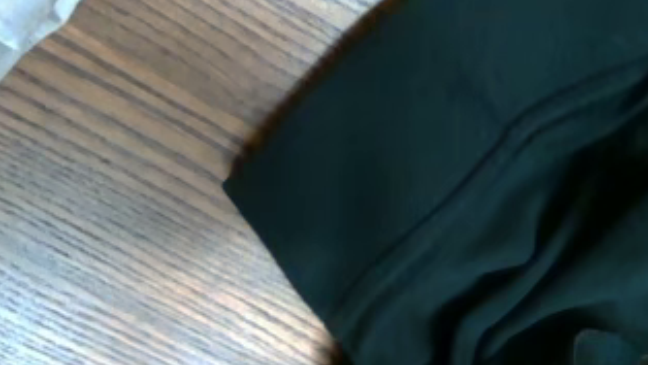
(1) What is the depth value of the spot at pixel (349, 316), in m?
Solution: roughly 0.217 meters
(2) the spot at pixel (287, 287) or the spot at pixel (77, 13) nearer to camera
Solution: the spot at pixel (77, 13)
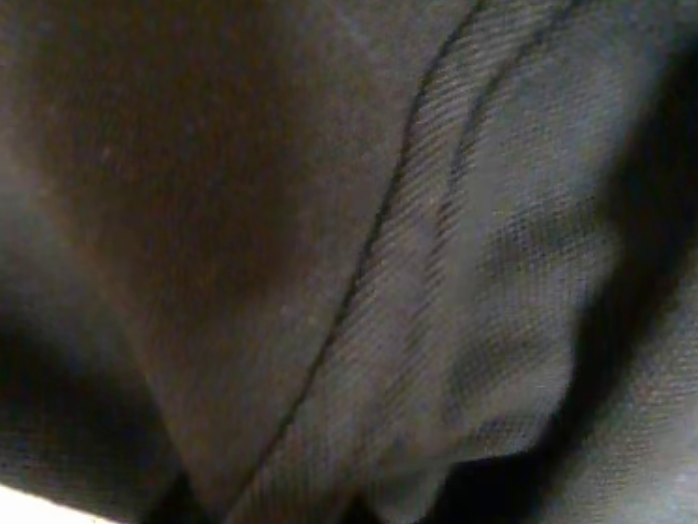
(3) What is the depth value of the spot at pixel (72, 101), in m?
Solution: roughly 0.076 meters
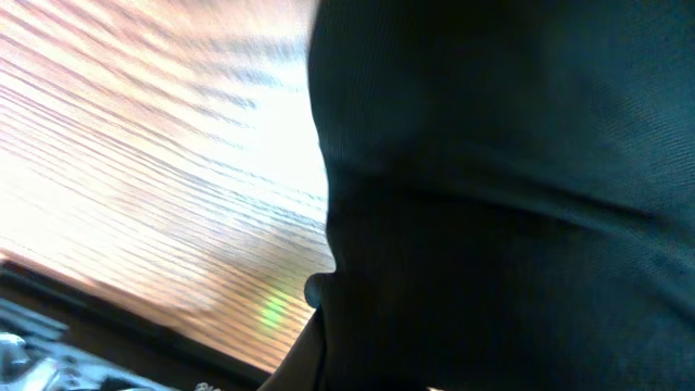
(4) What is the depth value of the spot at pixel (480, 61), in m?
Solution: roughly 0.087 meters
